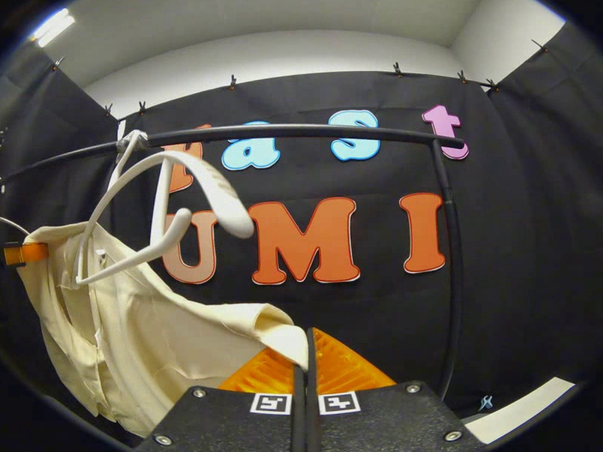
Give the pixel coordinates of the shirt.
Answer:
(138, 331)

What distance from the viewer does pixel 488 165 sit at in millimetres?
795

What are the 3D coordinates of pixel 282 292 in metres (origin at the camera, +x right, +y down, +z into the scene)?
(-0.069, 0.287, 0.869)

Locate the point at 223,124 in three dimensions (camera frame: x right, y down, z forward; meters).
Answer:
(-0.362, -0.532, 0.981)

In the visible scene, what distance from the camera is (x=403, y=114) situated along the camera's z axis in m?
0.882

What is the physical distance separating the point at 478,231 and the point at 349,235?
0.541 metres

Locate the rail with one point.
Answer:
(296, 132)

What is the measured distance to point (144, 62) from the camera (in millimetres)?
1289

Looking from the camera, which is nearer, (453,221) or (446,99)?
(453,221)

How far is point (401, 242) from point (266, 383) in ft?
2.665

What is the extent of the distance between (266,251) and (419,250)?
0.564m

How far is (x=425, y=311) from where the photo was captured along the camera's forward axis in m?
0.770

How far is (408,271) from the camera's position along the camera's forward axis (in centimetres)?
78.7

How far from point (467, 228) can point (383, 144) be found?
0.508 metres

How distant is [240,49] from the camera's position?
1.225m

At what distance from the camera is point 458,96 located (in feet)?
2.834

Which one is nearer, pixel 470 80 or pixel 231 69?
pixel 470 80

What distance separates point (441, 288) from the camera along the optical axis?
76.7 cm

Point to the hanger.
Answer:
(161, 197)

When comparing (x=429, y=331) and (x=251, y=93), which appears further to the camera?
(x=251, y=93)
